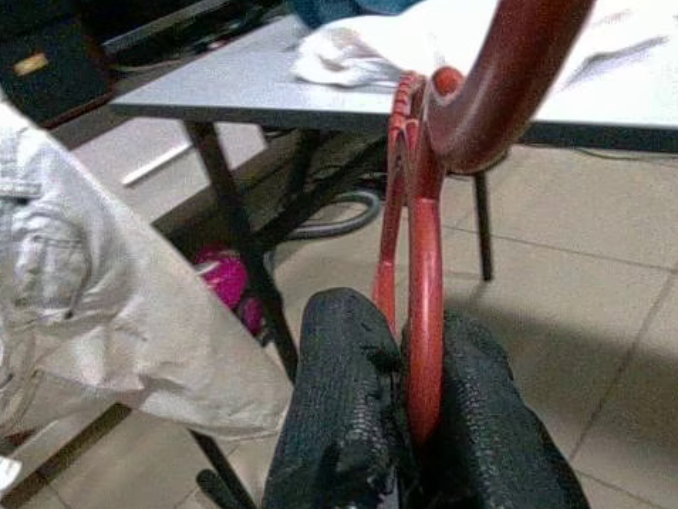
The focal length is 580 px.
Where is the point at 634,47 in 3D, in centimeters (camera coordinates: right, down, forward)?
(18.8, -13.2, 36.7)

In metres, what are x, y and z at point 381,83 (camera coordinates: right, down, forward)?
(0.033, -0.133, 0.453)

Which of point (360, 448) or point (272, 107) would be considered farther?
point (272, 107)

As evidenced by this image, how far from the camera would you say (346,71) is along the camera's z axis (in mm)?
478

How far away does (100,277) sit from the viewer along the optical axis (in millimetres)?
502

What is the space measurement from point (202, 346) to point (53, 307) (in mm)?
143

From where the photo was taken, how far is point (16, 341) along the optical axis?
0.454 meters

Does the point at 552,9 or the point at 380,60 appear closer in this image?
the point at 552,9

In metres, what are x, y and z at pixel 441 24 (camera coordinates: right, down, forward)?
(0.075, -0.168, 0.428)

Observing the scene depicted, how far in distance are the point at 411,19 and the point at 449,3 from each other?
3.0 centimetres

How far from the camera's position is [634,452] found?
884mm

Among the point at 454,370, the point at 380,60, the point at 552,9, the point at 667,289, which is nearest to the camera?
the point at 552,9

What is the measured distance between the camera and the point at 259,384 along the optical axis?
0.610m

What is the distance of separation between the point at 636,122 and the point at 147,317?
16.92 inches

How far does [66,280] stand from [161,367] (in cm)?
12.8

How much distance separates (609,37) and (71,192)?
0.405 meters

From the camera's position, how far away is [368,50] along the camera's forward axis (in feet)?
1.510

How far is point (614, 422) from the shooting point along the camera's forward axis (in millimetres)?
936

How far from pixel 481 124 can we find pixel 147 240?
486 millimetres

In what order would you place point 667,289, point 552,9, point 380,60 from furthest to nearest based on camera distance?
1. point 667,289
2. point 380,60
3. point 552,9

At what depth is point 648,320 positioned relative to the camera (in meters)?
1.090

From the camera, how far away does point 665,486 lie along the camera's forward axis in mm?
833

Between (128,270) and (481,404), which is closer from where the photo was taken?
(481,404)
